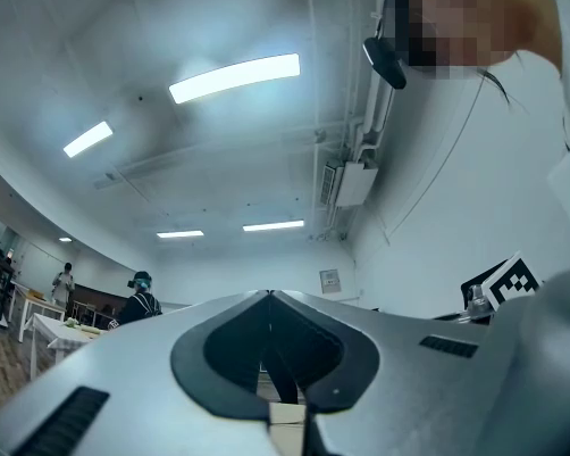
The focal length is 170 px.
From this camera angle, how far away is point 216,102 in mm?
1906

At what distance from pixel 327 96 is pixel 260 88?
964 millimetres

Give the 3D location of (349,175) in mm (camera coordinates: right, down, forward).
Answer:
(960, -757, 2381)

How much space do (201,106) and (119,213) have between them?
385.7cm

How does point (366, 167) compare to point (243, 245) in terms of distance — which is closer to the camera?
point (366, 167)

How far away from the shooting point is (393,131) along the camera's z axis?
204.4cm

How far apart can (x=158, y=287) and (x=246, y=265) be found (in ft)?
9.894

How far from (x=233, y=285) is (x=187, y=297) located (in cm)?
145.8

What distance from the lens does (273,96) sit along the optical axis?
1.935 meters

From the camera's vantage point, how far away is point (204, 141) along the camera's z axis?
7.958 feet

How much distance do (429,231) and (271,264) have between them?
3741 millimetres

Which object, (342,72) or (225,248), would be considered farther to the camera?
(225,248)

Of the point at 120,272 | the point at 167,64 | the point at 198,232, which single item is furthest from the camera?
the point at 120,272

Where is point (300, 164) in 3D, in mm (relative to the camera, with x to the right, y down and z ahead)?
(288, -1150, 2952)

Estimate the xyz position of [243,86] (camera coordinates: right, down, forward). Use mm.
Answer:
(-537, -1863, 1776)

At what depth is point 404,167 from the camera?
2.019m

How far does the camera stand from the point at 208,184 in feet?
10.380

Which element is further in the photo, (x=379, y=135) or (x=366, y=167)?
(x=366, y=167)

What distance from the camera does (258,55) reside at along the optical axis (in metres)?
1.454

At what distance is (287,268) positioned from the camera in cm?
462.4

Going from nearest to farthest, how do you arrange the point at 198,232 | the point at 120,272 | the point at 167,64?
the point at 167,64
the point at 198,232
the point at 120,272

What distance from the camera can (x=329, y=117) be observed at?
7.496 feet

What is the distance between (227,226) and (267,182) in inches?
75.99
